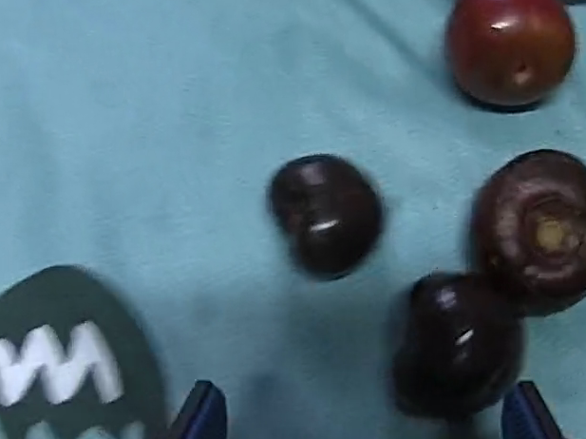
the dark plum camera depth: 5.0 inches
depth at the dark red round fruit: 5.9 inches
grip width for the dark plum: 1.1 inches
the dark plum at (457, 346)–the dark red round fruit at (511, 42) distance: 3.3 inches
